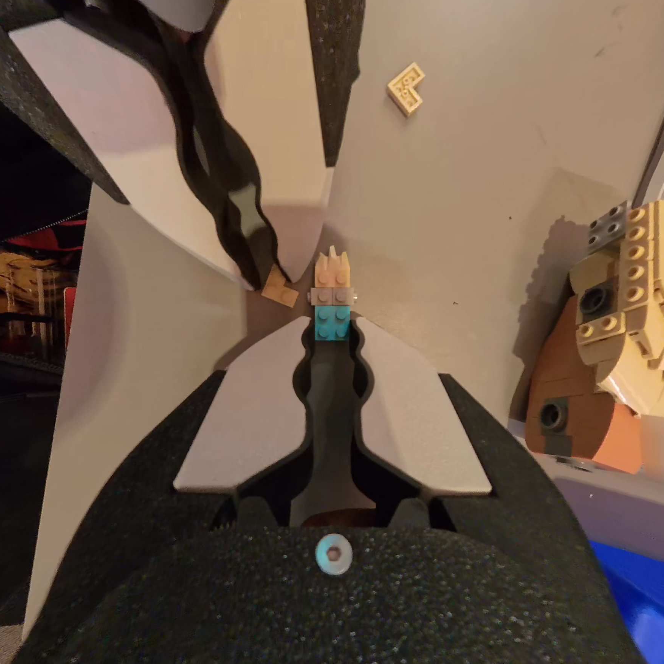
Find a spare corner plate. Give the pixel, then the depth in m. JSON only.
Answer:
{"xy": [405, 90], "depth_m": 0.147}

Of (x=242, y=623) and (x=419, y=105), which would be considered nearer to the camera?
(x=242, y=623)

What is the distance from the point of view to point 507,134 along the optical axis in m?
0.150

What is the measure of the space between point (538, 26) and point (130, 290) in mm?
230

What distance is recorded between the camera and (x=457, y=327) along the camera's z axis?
0.150m

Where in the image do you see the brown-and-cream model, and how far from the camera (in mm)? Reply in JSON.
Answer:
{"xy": [619, 334], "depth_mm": 102}

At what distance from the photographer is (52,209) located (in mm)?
197

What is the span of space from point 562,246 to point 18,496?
0.317 m

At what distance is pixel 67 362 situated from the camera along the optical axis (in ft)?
0.486

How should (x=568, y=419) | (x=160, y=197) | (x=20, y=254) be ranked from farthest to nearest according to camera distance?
(x=20, y=254), (x=568, y=419), (x=160, y=197)

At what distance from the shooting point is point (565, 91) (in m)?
0.150

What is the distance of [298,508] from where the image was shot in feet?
0.485

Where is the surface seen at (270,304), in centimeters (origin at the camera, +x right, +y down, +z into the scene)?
(-3.0, -1.2, 14.9)

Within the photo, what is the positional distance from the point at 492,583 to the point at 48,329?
258 millimetres

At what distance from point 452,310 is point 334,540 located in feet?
0.406

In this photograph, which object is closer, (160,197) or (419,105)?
(160,197)

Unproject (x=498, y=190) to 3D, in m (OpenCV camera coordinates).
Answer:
(0.080, -0.067, 0.150)

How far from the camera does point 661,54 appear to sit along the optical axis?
0.150m

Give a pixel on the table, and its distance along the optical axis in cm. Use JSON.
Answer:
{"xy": [481, 144], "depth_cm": 15.0}

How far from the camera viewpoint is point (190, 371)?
0.487 feet
